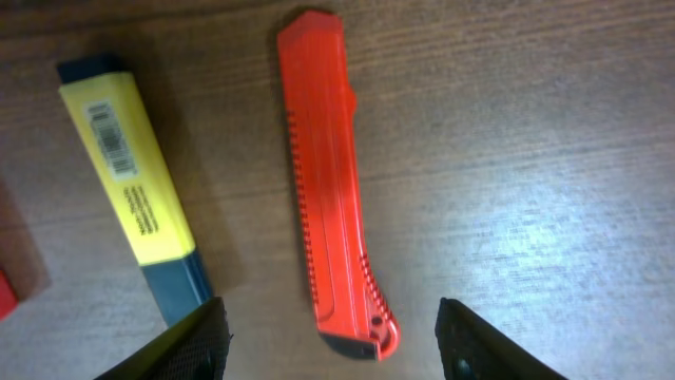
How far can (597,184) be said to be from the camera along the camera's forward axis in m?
0.142

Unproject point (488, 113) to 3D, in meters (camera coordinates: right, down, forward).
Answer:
(0.061, -0.030, 0.134)

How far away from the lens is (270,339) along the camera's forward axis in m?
0.175

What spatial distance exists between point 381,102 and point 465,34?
3.9 cm

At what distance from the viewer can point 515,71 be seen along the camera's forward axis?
0.129 m

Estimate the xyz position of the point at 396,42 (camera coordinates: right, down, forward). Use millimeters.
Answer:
(23, -55, 128)

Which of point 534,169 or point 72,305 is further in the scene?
point 72,305

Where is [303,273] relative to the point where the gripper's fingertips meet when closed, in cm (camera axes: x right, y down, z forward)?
(-1.5, 0.5, 6.7)

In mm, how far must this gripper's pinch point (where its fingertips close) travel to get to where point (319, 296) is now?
57

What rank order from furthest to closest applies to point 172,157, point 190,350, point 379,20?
point 172,157 > point 379,20 > point 190,350

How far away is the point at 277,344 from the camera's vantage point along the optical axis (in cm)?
17.6

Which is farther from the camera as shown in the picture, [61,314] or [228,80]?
[61,314]

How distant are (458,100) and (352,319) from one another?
0.336ft

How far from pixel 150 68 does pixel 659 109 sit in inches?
7.83

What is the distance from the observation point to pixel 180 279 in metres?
0.148

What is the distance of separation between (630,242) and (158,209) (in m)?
0.202

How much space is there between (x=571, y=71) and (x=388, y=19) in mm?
72

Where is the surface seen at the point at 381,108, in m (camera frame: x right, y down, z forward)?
(0.019, -0.032, 0.135)

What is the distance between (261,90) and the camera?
0.443ft

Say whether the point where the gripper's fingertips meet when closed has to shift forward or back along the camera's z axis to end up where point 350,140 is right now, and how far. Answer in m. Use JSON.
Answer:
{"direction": "forward", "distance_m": 0.035}

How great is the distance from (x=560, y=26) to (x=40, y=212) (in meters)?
0.232

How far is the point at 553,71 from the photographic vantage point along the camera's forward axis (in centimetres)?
12.8

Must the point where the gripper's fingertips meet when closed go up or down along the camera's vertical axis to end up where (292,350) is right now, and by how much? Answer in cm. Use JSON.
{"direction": "down", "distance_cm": 4.9}

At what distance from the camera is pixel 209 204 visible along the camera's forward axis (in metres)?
0.152

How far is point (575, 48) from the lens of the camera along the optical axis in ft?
0.411

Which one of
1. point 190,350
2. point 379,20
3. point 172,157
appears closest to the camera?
point 190,350

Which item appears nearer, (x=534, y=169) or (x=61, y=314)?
(x=534, y=169)
